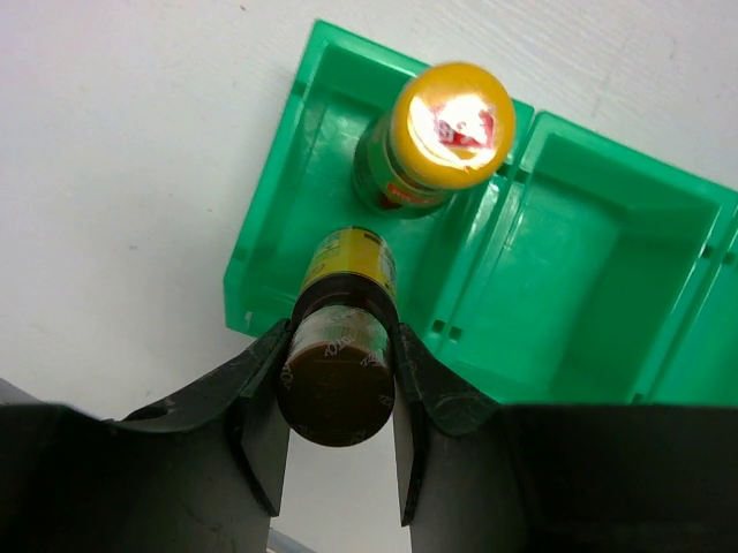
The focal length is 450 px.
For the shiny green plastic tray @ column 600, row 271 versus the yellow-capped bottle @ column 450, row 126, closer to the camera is the yellow-capped bottle.
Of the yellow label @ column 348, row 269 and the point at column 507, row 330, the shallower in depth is the yellow label @ column 348, row 269.
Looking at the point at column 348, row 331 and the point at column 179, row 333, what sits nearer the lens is the point at column 348, row 331.
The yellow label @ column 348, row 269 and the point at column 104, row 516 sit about 10.8 cm from each other.
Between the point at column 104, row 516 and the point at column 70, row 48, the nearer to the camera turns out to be the point at column 104, row 516.
